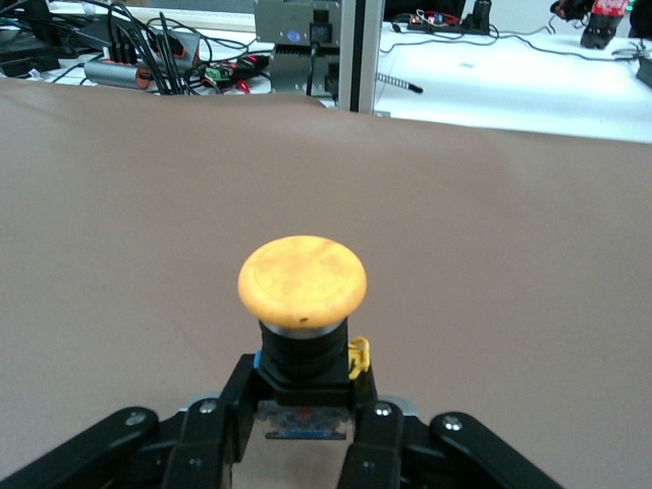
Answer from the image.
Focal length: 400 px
Give me the range from the camera to the spot at (626, 261). (Unit: centimetres) Roughly is fine. Spell it out.
Answer: twenty-nine centimetres
Give me the range from the camera to the spot at (343, 265). (Unit: centimetres) Roughly is fine. Spell it out.
Answer: twelve centimetres
Give me the range from the camera to the spot at (579, 235). (Unit: centimetres) Roughly is fine. Spell it out.
Answer: thirty-one centimetres
Give me the range from the camera to the spot at (618, 60). (Unit: centimetres) Roughly is fine. Spell it out.
Answer: seventy-seven centimetres
Give me the range from the camera to the spot at (360, 242). (Unit: centimetres) Roughly is fine. Spell it out.
Answer: thirty centimetres
